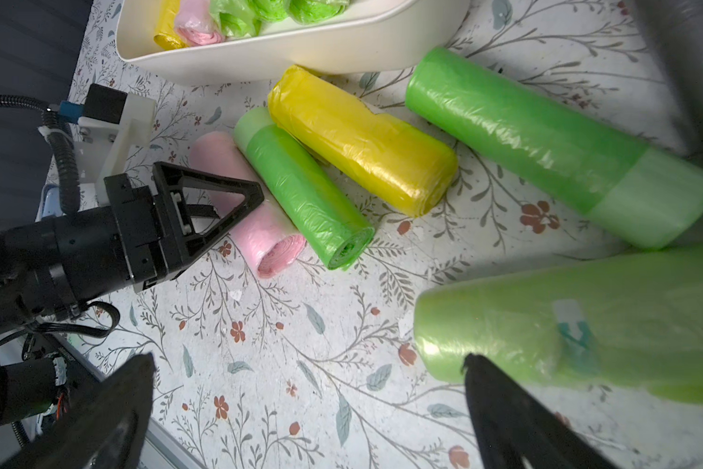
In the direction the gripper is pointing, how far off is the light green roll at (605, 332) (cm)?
3.2 centimetres

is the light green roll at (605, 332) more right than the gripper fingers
Yes

